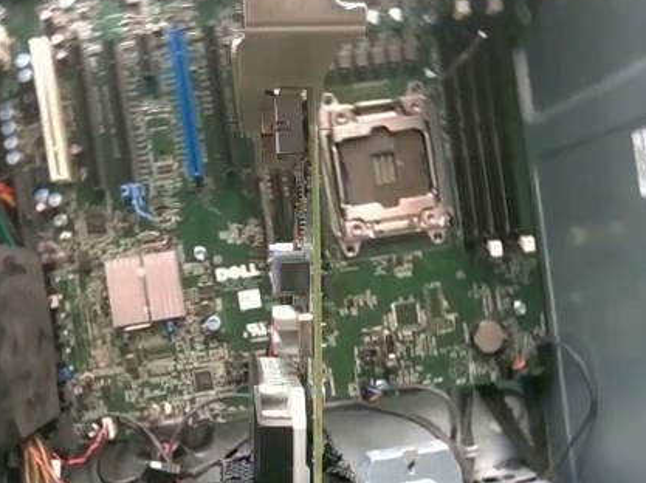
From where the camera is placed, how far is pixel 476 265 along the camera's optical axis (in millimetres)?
398

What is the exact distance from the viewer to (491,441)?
0.41 metres

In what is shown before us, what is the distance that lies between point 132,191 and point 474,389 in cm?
25.3

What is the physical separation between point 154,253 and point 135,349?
6.1 cm

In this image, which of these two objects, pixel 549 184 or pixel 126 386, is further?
pixel 549 184

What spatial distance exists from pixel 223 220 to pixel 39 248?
4.44 inches

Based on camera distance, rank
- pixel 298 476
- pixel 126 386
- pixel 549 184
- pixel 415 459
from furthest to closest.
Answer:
pixel 549 184, pixel 126 386, pixel 415 459, pixel 298 476

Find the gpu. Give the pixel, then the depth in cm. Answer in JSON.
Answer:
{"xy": [287, 441], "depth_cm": 12.1}

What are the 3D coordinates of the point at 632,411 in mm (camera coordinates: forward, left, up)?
(326, -160, -88)

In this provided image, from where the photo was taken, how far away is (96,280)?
1.198ft

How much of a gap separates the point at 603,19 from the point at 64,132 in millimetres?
299

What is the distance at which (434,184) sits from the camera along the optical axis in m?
0.39

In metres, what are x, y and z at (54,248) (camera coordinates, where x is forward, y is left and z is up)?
(0.362, 0.165, -0.004)

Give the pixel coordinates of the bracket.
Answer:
(296,25)

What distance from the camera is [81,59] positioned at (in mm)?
366

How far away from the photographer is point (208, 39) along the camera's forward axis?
381 millimetres

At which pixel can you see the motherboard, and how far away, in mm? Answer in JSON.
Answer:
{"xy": [226, 271], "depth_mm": 376}

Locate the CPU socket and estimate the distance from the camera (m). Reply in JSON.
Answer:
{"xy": [381, 169], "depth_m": 0.391}

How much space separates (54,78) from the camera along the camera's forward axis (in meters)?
0.36

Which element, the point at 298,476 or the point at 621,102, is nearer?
the point at 298,476

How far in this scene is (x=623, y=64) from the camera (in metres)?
0.31
